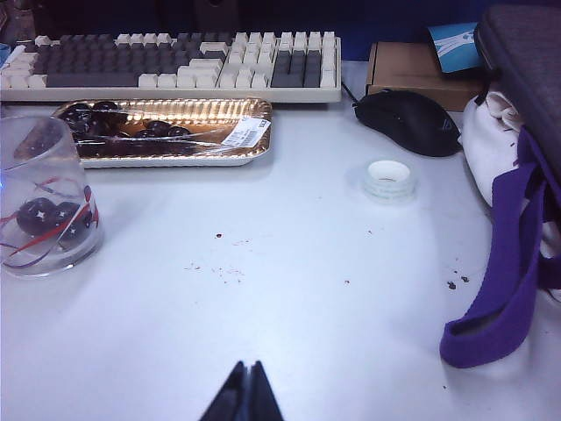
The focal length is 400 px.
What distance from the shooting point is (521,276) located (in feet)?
0.752

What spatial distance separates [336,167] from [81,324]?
25.1cm

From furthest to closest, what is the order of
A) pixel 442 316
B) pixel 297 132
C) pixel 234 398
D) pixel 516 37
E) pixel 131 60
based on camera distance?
pixel 131 60 > pixel 297 132 > pixel 516 37 > pixel 442 316 > pixel 234 398

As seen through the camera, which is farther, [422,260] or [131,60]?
[131,60]

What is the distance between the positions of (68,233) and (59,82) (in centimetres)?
31.6

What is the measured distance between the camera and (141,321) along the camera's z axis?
0.254 meters

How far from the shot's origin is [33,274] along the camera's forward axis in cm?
28.3

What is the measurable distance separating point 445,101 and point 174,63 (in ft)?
1.111

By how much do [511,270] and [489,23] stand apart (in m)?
0.259

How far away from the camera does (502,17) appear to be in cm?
37.0

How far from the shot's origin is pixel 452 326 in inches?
8.33

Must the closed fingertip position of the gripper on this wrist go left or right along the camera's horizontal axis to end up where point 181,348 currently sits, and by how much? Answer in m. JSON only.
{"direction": "left", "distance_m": 0.053}

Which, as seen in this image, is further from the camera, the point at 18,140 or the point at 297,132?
the point at 297,132

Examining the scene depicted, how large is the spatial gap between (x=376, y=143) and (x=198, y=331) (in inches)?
10.82

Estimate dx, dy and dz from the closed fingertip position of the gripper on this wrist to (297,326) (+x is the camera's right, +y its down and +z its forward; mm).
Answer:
(16, 36, 152)

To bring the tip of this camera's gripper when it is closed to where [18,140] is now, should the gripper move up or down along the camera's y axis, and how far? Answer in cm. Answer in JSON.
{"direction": "up", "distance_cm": 8.5}

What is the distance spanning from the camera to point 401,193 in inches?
13.64

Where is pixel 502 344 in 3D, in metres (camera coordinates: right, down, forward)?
(0.116, 0.072, 0.214)

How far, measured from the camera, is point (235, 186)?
0.369 metres

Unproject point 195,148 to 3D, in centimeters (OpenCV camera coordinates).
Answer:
(-8.6, -5.8, 38.1)

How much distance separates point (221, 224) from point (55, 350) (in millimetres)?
141

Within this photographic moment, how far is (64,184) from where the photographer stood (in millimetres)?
269

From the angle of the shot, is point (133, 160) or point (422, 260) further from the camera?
point (133, 160)

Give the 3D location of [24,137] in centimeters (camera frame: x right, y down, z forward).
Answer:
(-18.2, -5.0, 27.9)

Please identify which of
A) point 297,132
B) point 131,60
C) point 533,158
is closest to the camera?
point 533,158

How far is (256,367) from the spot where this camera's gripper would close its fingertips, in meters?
0.135

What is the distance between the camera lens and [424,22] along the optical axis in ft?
1.913
